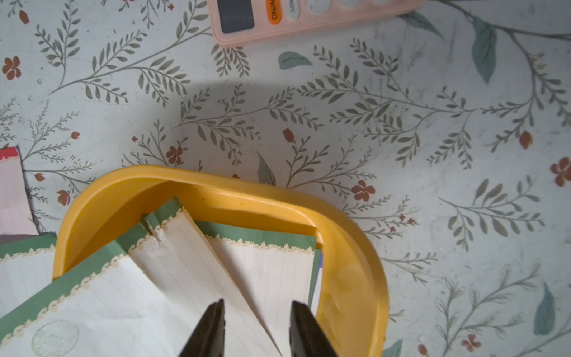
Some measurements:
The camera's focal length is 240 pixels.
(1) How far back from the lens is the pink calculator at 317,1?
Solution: 15.3 centimeters.
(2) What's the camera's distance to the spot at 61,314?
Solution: 11.2 centimeters.
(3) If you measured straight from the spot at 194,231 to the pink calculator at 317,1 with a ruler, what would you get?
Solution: 15.5 centimeters.
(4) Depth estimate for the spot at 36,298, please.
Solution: 10.6 centimeters.
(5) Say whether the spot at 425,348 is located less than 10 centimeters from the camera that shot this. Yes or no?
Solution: No.
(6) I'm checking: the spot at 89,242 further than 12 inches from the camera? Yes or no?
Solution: No.
